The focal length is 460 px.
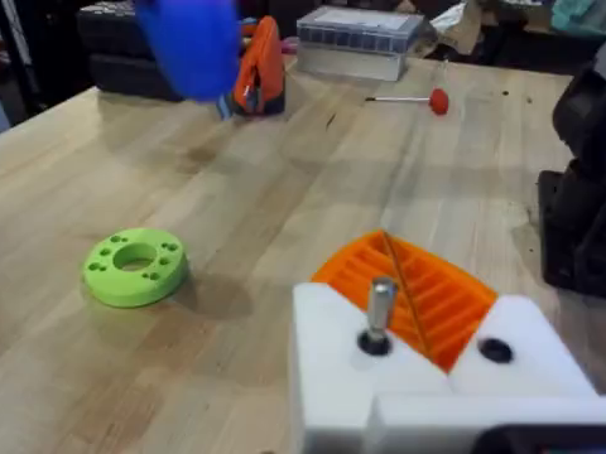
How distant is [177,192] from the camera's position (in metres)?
0.52

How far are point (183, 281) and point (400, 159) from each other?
32.7cm

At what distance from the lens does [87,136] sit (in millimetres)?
621

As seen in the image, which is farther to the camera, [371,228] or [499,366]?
[371,228]

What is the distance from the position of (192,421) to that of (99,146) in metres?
0.43

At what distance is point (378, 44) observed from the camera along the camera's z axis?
2.545ft

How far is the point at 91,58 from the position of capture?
71.0cm

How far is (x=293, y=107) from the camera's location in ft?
2.35

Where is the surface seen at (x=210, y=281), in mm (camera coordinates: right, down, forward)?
(-83, 49, 405)

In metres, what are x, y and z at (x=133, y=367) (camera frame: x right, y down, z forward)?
(-0.125, 0.104, 0.330)

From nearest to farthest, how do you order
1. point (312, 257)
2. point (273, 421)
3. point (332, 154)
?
point (273, 421), point (312, 257), point (332, 154)

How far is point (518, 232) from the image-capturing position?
0.48m

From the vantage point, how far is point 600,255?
428 mm

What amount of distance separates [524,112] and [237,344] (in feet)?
1.94

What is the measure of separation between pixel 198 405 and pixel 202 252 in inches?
6.35

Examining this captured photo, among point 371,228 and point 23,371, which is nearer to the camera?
point 23,371

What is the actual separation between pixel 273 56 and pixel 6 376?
53.9 cm

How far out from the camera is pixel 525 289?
0.41 meters

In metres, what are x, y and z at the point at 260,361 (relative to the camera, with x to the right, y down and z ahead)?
(-0.032, 0.100, 0.340)

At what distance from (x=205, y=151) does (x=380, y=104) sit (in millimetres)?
300

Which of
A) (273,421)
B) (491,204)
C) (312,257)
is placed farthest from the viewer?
(491,204)

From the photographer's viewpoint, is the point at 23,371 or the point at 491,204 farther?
the point at 491,204

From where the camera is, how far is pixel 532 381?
0.11 meters
